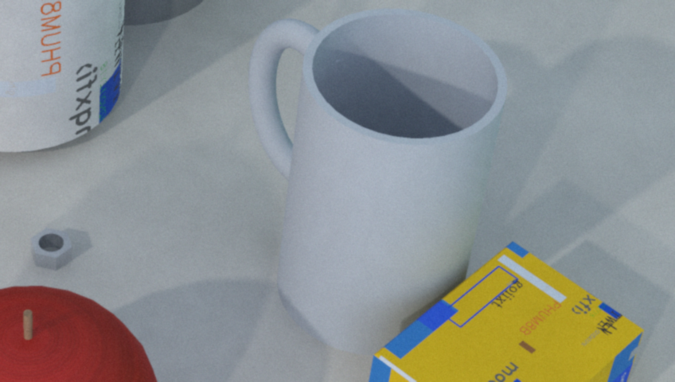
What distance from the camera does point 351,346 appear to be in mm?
654

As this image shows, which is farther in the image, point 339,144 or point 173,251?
point 173,251

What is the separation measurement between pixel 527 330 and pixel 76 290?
0.156 metres

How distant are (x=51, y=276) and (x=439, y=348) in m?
0.142

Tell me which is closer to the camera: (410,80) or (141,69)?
(410,80)

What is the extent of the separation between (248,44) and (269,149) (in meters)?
0.094

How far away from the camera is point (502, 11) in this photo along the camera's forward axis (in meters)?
0.797

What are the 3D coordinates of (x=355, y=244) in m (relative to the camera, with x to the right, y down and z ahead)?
(0.006, 0.017, 0.621)

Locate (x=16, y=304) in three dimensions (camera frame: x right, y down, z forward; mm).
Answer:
(-94, 33, 562)

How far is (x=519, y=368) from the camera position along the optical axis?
0.616 meters

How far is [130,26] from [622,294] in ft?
0.736

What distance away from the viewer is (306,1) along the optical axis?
0.788m

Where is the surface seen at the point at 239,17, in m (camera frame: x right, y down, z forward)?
(-0.040, -0.070, 0.777)

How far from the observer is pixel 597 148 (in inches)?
29.27

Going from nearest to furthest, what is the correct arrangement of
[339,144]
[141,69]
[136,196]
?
[339,144] < [136,196] < [141,69]

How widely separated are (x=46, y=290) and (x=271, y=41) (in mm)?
129

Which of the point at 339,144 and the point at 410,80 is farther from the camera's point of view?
the point at 410,80

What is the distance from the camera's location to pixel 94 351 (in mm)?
555

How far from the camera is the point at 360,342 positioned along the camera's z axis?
65.2 cm

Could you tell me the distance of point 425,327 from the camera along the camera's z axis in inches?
24.59

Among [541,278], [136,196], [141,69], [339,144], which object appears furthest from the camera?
[141,69]

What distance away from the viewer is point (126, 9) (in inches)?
29.93

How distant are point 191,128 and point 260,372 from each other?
12.1 centimetres
